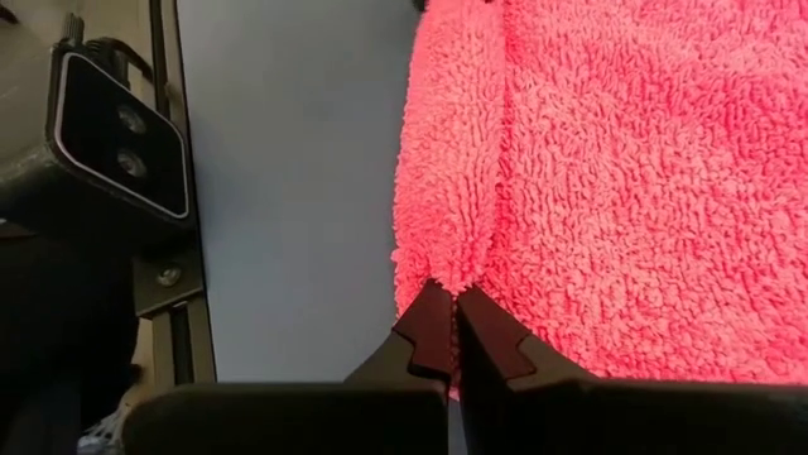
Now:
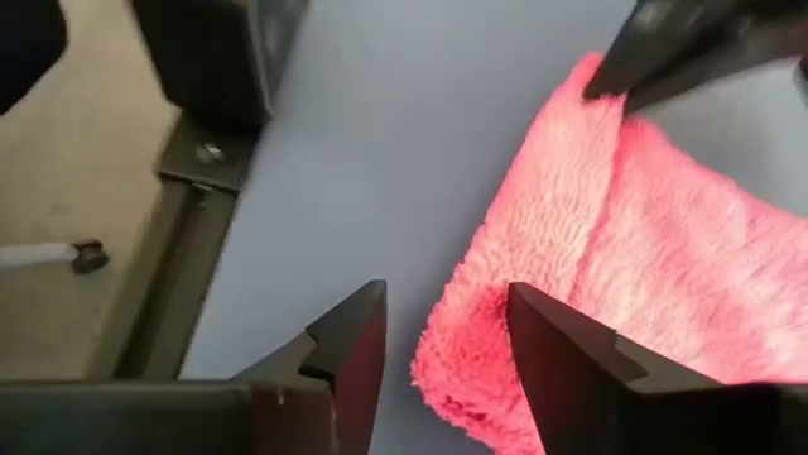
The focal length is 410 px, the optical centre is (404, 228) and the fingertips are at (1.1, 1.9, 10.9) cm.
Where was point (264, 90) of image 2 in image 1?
[159, 204]
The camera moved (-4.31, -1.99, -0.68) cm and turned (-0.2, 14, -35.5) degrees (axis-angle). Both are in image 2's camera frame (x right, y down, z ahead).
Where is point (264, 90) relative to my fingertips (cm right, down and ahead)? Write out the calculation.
In image 1: (159, 204)
Lens distortion: small
Corrected for the turn = (159, 204) rotated by (0.2, -14, 35.5) degrees = (81, 0)
Disparity in x = 81 - 264 = -183 px
Pixels from centre = 81 - 404 = -323 px
Depth = (focal length * move right - pixels from centre * move ahead) / disparity = (410 * (-4.31) - (-323) * (-0.68)) / (-183) = (-1767.1 - 219.64) / (-183) = -1986.74 / (-183) = 10.9 cm
Right of the camera = (x - centre x) * depth / focal length = (264 - 404) * 10.9 / 410 = -3.7 cm
Down from the camera = (y - centre y) * depth / focal length = (90 - 228) * 10.9 / 410 = -3.7 cm
Offset = (right, down, depth) - fingertips = (-3.7, -3.7, 10.9) - (1.1, 1.9, 10.9) = (-4.8, -5.6, 0.0) cm
Between the fingers? no
